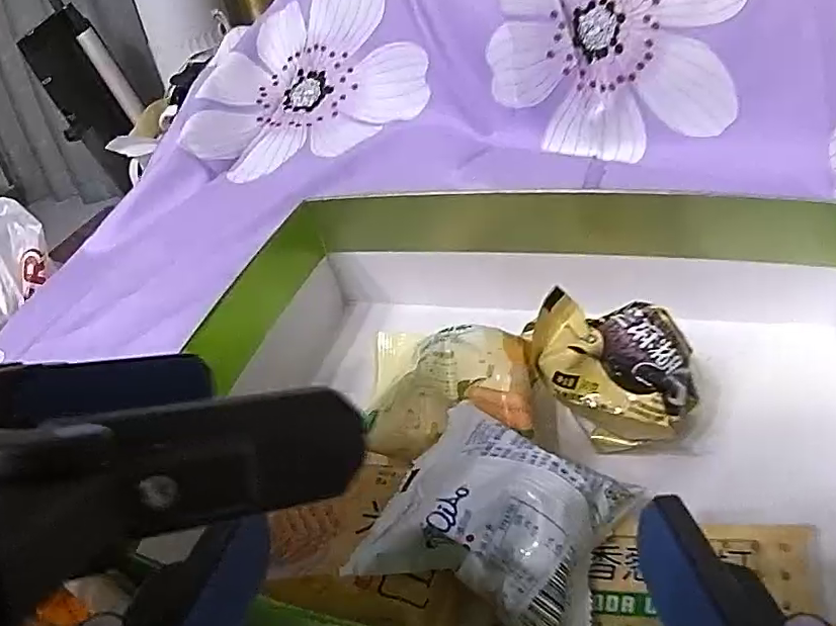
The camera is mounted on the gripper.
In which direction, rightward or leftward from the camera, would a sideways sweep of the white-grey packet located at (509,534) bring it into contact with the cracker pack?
Rightward
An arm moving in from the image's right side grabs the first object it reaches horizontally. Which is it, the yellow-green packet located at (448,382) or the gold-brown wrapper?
The gold-brown wrapper
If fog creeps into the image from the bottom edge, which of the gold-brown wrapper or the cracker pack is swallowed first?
The cracker pack
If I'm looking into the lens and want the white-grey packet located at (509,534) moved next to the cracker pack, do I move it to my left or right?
Left
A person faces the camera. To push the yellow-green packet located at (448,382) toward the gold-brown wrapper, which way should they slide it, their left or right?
Left
